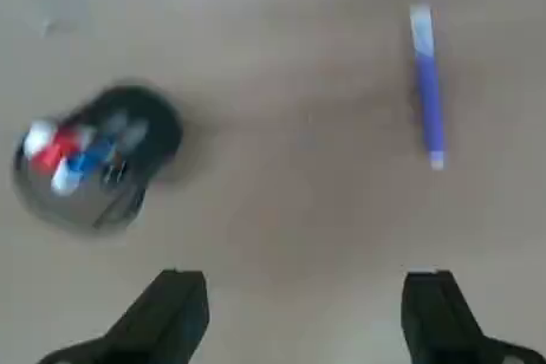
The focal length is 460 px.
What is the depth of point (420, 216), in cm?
44.0
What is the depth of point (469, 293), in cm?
48.0
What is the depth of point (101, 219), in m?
0.323
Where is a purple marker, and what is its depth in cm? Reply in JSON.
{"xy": [427, 73], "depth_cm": 38.0}
